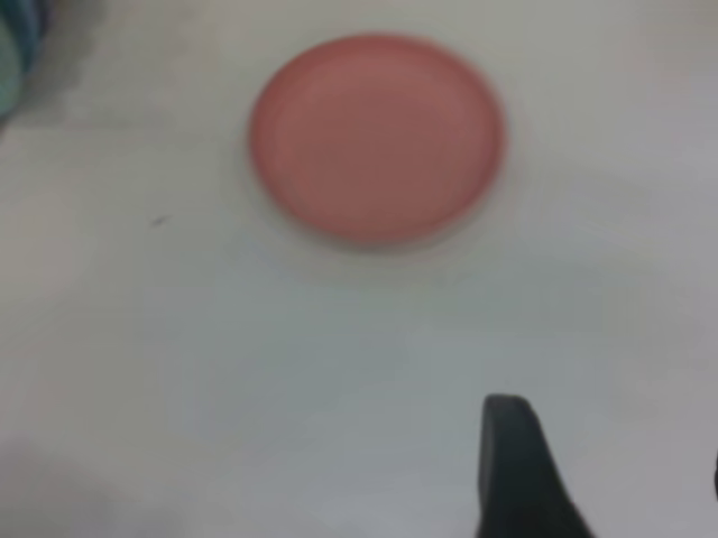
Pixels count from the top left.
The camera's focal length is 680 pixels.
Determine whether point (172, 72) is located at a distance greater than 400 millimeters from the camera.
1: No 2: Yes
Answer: 2
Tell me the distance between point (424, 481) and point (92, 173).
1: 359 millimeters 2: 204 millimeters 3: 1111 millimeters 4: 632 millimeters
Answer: 1
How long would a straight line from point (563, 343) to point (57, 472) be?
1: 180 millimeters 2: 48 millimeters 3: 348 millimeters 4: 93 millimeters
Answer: 3
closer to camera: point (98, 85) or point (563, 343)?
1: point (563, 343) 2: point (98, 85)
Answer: 1
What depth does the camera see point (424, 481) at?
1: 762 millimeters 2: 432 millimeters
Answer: 2
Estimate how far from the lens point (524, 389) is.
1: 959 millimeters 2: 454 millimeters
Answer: 2
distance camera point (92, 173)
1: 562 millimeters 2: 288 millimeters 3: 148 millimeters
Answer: 1
